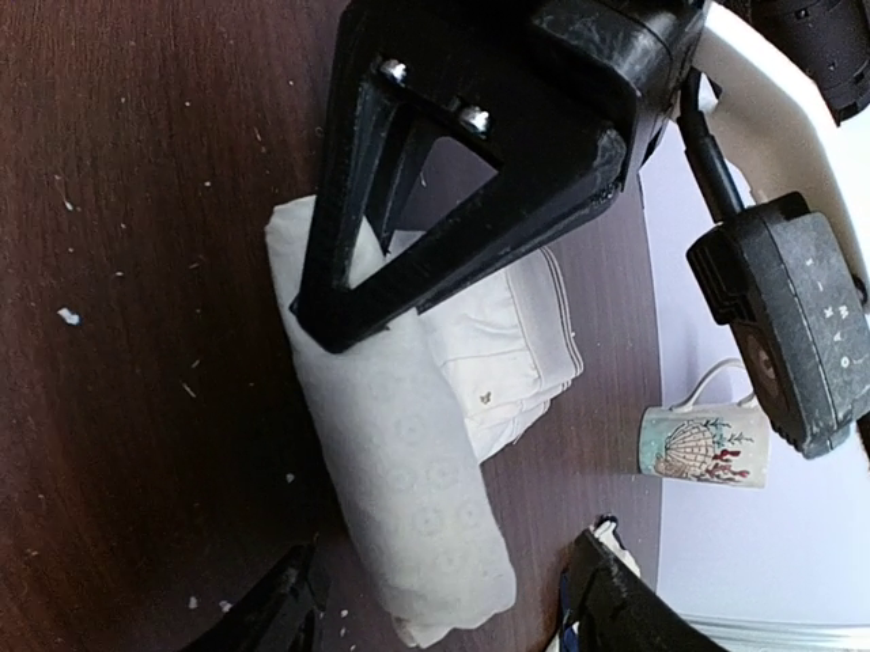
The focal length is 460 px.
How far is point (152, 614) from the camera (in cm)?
8.1
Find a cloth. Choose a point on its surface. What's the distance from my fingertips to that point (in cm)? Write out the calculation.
Where the fingertips would meet: pixel (449, 569), depth ≈ 9.2 cm
Cloth: pixel (385, 408), depth ≈ 10.1 cm
Ahead = object depth - fingertip depth = 10.1 - 9.2 = 0.9 cm
Right of the fingertips ≈ -1.4 cm
Down from the fingertips ≈ -3.6 cm
Distance = √(ahead² + right² + down²) = √(0.9² + (-1.4)² + (-3.6)²) = 4.0 cm
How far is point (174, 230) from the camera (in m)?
0.096
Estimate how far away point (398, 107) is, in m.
0.101
